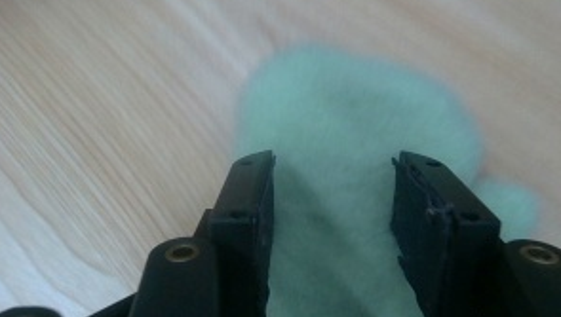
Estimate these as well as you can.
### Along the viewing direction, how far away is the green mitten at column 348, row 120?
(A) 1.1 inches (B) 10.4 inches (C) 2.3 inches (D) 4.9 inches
D

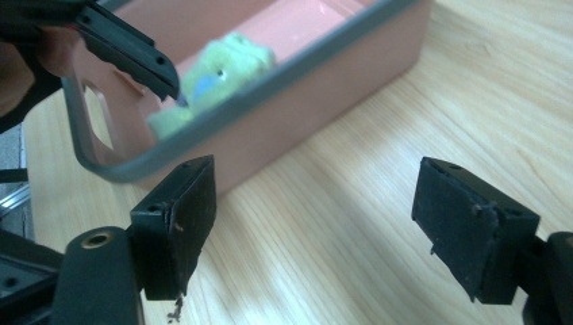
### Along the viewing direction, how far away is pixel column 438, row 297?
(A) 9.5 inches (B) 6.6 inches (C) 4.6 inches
B

